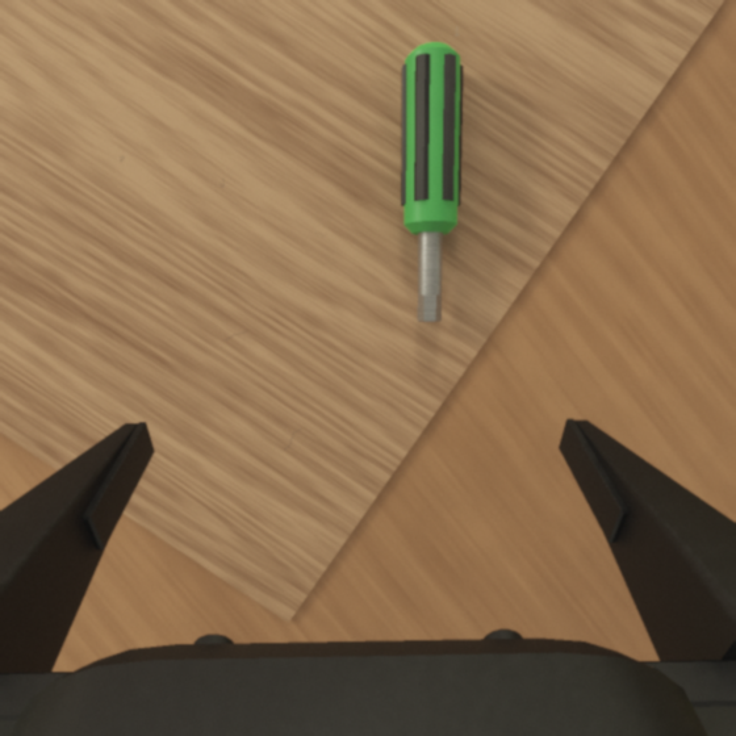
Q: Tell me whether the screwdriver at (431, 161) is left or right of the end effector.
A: right
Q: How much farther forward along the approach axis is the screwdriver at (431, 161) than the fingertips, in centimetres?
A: 8.6
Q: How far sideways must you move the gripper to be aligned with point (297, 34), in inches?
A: left: 0.8
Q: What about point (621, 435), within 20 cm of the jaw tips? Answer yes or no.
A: yes
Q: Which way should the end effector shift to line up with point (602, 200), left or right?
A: right
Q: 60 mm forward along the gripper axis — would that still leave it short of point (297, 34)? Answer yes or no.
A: yes
